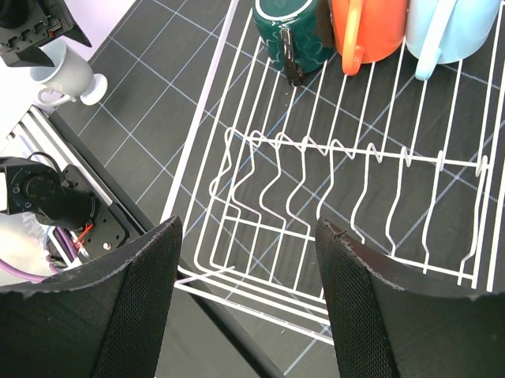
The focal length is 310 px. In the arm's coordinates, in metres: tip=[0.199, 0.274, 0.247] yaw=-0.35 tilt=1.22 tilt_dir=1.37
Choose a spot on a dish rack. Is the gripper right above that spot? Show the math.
Dish rack: at (411, 192)
Going straight down, the gripper lands at: (325, 263)
Gap right in the picture ≈ 0.100 m
Gap up in the picture ≈ 0.074 m
Picture right, in the arm's axes = (cos(yaw), sin(yaw)) = (cos(-0.35), sin(-0.35)) = (0.939, -0.343)
Picture up, in the arm's axes = (-sin(yaw), cos(yaw)) = (0.343, 0.939)
Move = gap right × picture right + gap up × picture up = 0.100 × (0.939, -0.343) + 0.074 × (0.343, 0.939) = (0.119, 0.035) m
Goal = tip + move = (0.199, 0.274) + (0.119, 0.035) = (0.318, 0.309) m
Distance to move = √(0.119² + 0.035²) = 0.124 m
Lined up (within 0.02 m)? 0.124 ≥ 0.02, so no
